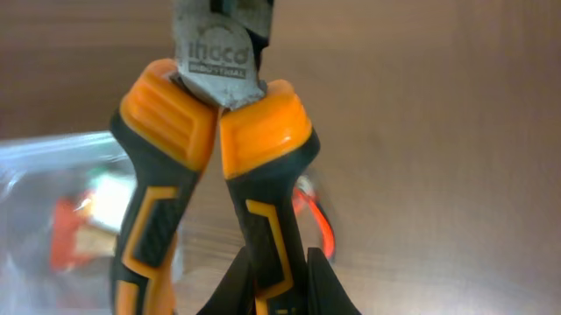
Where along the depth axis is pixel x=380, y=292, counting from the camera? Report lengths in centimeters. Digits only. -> 29.9
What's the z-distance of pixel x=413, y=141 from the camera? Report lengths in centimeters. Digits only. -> 29.7
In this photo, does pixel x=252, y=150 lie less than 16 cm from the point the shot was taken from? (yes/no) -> yes
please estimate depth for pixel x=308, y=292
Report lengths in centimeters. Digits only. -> 7.6
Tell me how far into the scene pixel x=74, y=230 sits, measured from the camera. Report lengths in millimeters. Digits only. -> 380
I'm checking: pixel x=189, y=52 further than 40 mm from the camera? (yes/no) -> yes
